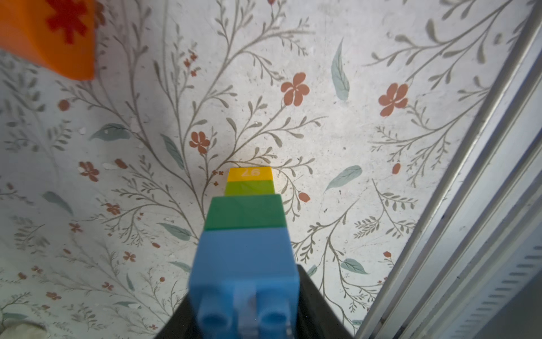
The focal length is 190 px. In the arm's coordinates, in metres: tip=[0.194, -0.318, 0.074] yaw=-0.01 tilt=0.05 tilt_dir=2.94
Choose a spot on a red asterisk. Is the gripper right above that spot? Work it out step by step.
Red asterisk: at (68, 18)
Going straight down, the gripper lands at: (262, 196)
Error right in the image ≈ -0.094 m
Error up in the image ≈ 0.109 m
Image right, in the arm's axes = (cos(yaw), sin(yaw)) = (cos(-0.01), sin(-0.01)) = (1.000, -0.010)
Image up, in the arm's axes = (-sin(yaw), cos(yaw)) = (0.010, 1.000)
Move = error right * image right + error up * image up = -0.094 * (1.000, -0.010) + 0.109 * (0.010, 1.000) = (-0.093, 0.110) m
New position = tip + move = (0.194, -0.318) + (-0.093, 0.110) = (0.101, -0.208) m
Distance to move = sqrt((-0.093)^2 + 0.110^2) = 0.144 m
Lined up (within 0.02 m)? 0.144 >= 0.02, so no
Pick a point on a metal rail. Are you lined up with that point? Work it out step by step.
Metal rail: at (469, 176)
Going straight down, the gripper lands at: (262, 196)
Error right in the image ≈ 0.154 m
Error up in the image ≈ 0.020 m
Image right, in the arm's axes = (cos(yaw), sin(yaw)) = (cos(-0.01), sin(-0.01)) = (1.000, -0.010)
Image up, in the arm's axes = (-sin(yaw), cos(yaw)) = (0.010, 1.000)
Move = error right * image right + error up * image up = 0.154 * (1.000, -0.010) + 0.020 * (0.010, 1.000) = (0.154, 0.018) m
New position = tip + move = (0.194, -0.318) + (0.154, 0.018) = (0.348, -0.300) m
Distance to move = sqrt(0.154^2 + 0.018^2) = 0.155 m
Lined up (within 0.02 m)? 0.155 >= 0.02, so no
